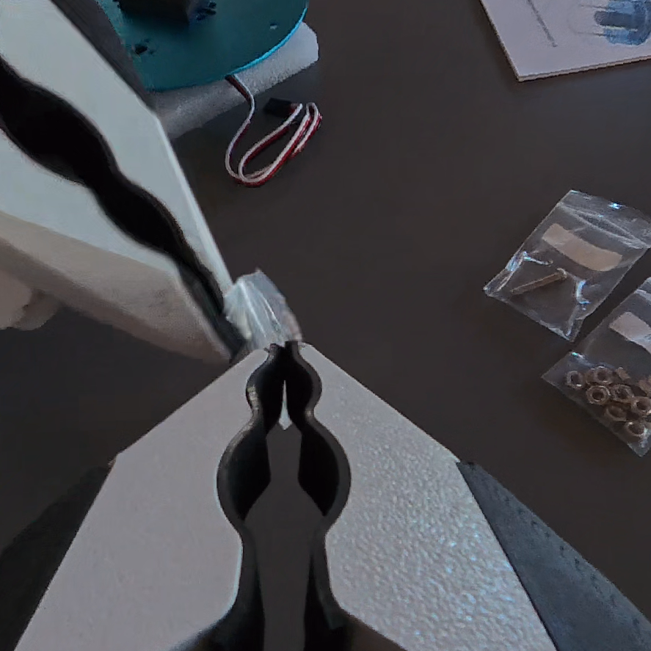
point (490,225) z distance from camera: 0.25 metres
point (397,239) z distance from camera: 0.25 metres
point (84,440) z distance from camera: 0.21 metres
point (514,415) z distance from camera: 0.21 metres
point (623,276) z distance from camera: 0.23 metres
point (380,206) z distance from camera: 0.26 metres
